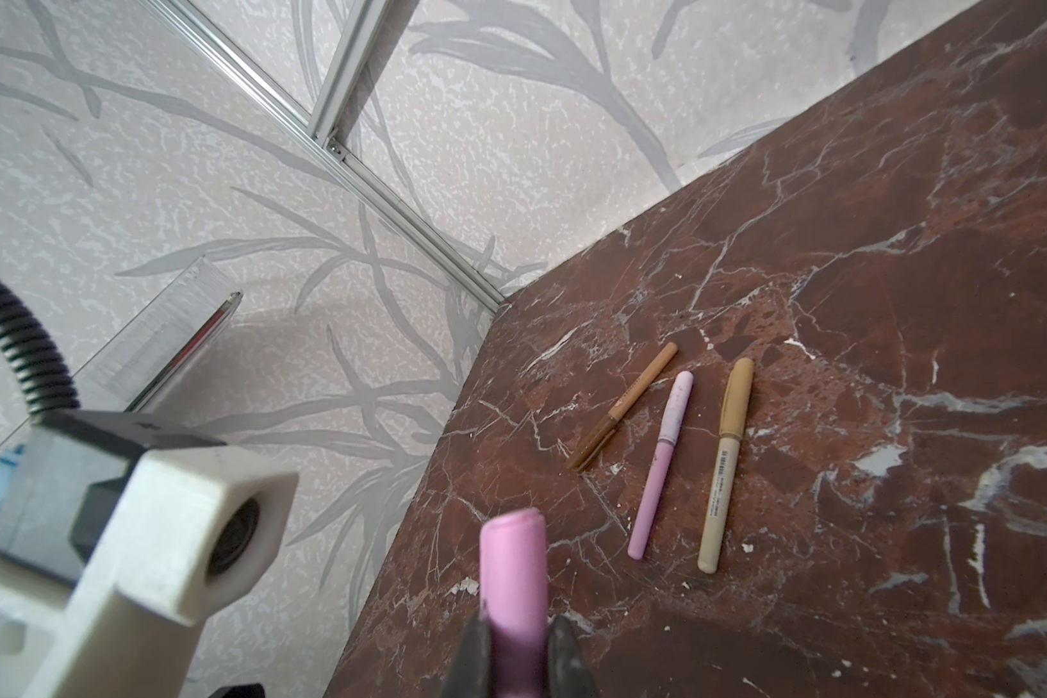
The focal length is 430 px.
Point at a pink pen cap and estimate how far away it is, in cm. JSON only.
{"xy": [675, 409], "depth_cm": 32.8}
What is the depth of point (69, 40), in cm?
54.2
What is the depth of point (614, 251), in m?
0.576
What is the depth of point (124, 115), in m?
0.563
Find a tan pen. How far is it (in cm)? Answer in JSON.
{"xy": [743, 370], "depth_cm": 30.0}
